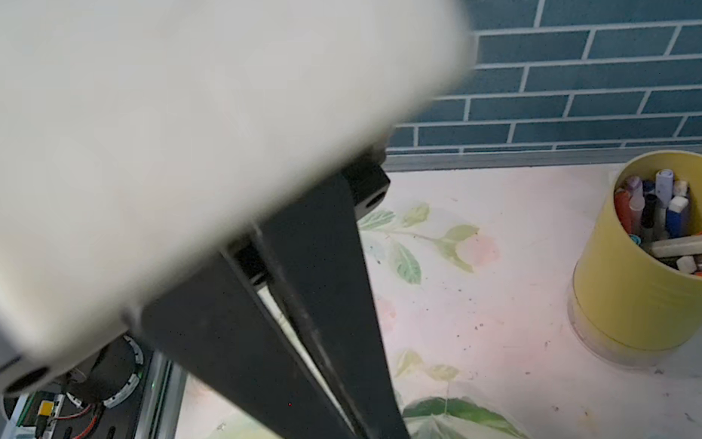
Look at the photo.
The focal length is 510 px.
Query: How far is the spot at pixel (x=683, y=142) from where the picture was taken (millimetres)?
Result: I'd estimate 648 millimetres.
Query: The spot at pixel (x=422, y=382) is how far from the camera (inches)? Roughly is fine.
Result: The spot at pixel (x=422, y=382) sits about 19 inches away.
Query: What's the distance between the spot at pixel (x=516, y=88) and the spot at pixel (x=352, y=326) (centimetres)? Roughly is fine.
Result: Around 58 centimetres, point to point.
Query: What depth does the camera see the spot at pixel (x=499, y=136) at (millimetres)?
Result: The spot at pixel (x=499, y=136) sits about 658 millimetres away.
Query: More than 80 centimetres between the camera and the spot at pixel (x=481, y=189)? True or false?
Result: false
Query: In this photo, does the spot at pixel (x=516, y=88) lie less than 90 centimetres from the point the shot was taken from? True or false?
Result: true
